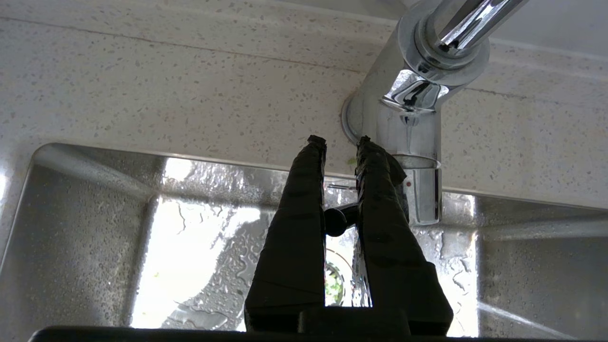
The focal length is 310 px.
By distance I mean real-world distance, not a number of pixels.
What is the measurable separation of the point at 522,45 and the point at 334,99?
0.134 m

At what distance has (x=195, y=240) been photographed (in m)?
0.406

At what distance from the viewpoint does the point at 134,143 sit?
0.225 metres

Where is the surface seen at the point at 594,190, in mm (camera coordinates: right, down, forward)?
(231, 12, 244)

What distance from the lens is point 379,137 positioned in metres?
0.168

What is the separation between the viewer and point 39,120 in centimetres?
21.9

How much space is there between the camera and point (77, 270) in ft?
0.944

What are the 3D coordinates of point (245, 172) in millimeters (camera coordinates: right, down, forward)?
(-47, -3, 252)

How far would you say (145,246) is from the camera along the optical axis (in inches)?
15.53

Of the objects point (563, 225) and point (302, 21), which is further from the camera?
point (563, 225)

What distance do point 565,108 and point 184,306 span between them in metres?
0.451

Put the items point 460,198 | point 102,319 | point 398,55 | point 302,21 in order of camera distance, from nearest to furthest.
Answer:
point 398,55 → point 302,21 → point 460,198 → point 102,319

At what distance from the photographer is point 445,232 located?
44.1cm

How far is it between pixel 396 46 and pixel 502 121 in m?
0.159

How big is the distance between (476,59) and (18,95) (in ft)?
0.959

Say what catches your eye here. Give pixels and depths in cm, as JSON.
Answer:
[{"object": "faucet lever", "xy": [470, 26], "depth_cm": 11.6}, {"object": "chrome faucet", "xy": [418, 105], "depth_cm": 15.7}]

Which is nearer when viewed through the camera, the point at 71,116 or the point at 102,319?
the point at 71,116

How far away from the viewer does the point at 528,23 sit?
194 millimetres
